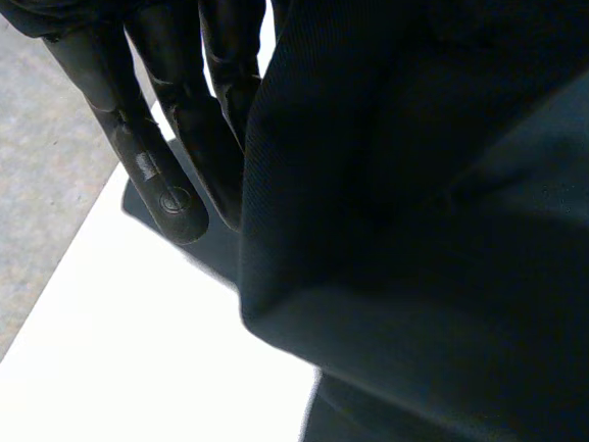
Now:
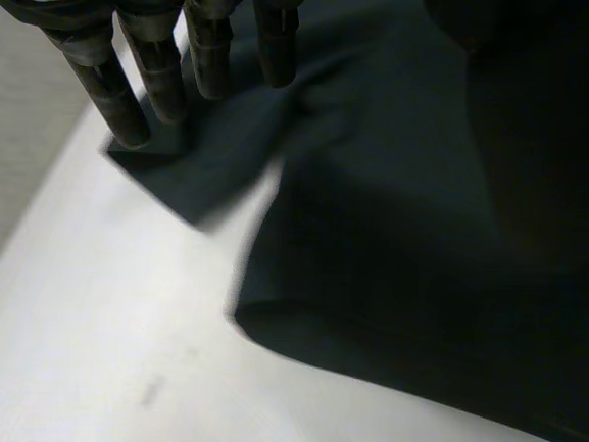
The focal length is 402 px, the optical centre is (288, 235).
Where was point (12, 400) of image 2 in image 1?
out of view
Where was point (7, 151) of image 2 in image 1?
[19, 225]
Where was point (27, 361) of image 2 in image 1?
out of view
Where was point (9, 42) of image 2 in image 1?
[25, 98]
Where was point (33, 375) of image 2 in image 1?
out of view
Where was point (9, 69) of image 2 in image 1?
[24, 130]
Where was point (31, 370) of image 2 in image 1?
out of view
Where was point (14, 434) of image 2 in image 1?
out of view
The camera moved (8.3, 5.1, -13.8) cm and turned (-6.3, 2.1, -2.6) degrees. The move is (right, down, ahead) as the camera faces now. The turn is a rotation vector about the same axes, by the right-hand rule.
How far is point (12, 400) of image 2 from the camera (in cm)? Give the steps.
In image 1: out of view, so can't triangulate
Depth ≈ 46.8 cm
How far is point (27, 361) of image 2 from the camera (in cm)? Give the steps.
In image 1: out of view, so can't triangulate
Depth ≈ 48.8 cm
